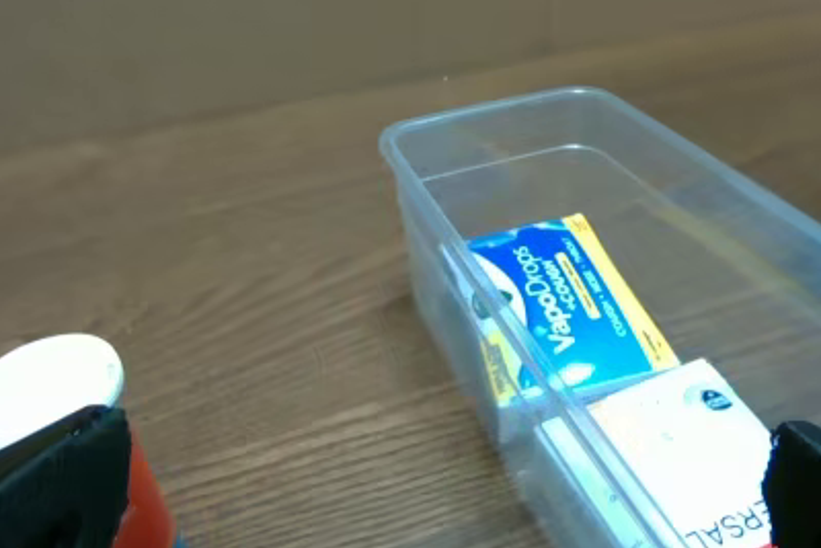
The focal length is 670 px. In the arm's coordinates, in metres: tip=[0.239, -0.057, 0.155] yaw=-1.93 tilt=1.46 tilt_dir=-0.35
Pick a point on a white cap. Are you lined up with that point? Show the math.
White cap: pixel (58, 374)
Spot straight below the gripper: below the image
Offset right in the image ≈ -0.091 m
Offset up in the image ≈ 0.047 m
Image right, in the arm's axes = (cos(yaw), sin(yaw)) = (cos(-1.93), sin(-1.93)) = (-0.352, -0.936)
Image up, in the arm's axes = (-sin(yaw), cos(yaw)) = (0.936, -0.352)
Move = offset right × image right + offset up × image up = -0.091 × (-0.352, -0.936) + 0.047 × (0.936, -0.352) = (0.076, 0.069) m
Target = tip + move = (0.239, -0.057) + (0.076, 0.069) = (0.315, 0.012) m
Distance to move = √(0.076² + 0.069²) = 0.103 m
Lined up (within 0.02 m)? 0.103 ≥ 0.02, so no
